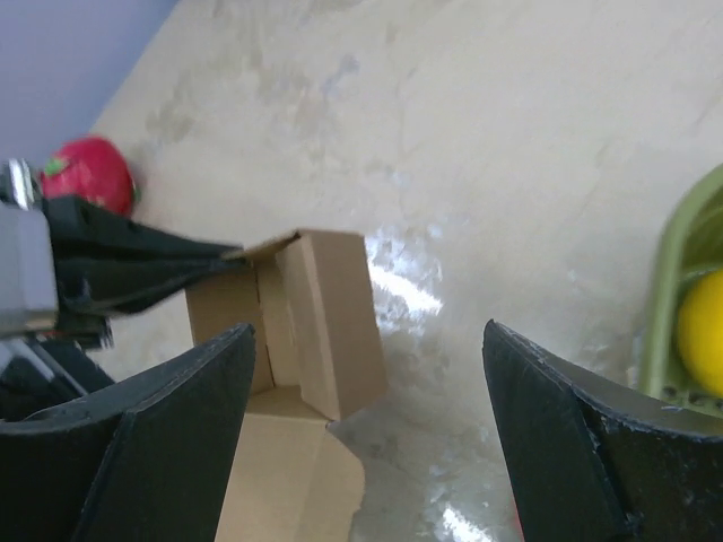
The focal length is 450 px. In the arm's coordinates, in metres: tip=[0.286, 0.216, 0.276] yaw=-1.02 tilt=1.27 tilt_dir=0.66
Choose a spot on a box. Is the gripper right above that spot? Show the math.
Box: pixel (295, 490)
Going straight down, the gripper lands at: (466, 403)
Error right in the image ≈ -0.076 m
Error up in the image ≈ -0.058 m
Image right, in the arm's axes = (cos(yaw), sin(yaw)) = (cos(-1.02), sin(-1.02)) = (0.523, -0.852)
Image up, in the arm's axes = (-sin(yaw), cos(yaw)) = (0.852, 0.523)
Move = error right × image right + error up × image up = -0.076 × (0.523, -0.852) + (-0.058) × (0.852, 0.523) = (-0.089, 0.034) m
Goal = tip + move = (0.286, 0.216) + (-0.089, 0.034) = (0.197, 0.250) m
Distance to move = √((-0.089)² + 0.034²) = 0.095 m
Lined up (within 0.02 m)? 0.095 ≥ 0.02, so no
